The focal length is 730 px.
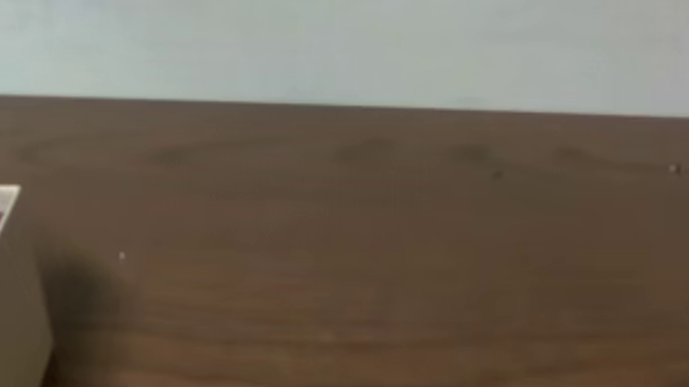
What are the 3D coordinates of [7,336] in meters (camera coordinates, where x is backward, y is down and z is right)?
(-0.278, 0.057, -0.133)

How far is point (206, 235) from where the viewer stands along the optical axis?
0.44 m

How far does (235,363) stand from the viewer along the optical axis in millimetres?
348

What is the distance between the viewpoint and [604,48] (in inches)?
23.21

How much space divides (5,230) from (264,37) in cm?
34.4

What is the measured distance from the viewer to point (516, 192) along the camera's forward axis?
508 mm

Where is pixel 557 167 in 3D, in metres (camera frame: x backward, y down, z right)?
(-0.540, -0.019, 0.152)

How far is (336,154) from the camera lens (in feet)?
1.78

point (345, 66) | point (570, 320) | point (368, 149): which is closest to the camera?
point (570, 320)

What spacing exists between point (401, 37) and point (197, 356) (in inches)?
13.05

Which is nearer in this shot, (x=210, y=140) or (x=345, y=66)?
(x=210, y=140)

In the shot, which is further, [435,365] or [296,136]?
[296,136]

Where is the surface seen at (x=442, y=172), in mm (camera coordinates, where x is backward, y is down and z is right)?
(-526, -15, 68)

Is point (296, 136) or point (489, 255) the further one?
point (296, 136)

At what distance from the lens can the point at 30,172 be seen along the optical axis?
502 millimetres

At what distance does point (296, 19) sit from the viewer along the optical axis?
57.7 centimetres

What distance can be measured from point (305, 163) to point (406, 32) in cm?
14.0

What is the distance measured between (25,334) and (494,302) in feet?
0.78

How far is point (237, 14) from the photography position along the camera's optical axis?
57.5cm

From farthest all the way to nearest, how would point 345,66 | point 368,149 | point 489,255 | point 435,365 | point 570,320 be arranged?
point 345,66 > point 368,149 > point 489,255 > point 570,320 > point 435,365

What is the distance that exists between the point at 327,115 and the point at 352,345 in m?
0.28

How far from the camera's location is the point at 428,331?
1.233ft

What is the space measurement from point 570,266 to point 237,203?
0.683 feet
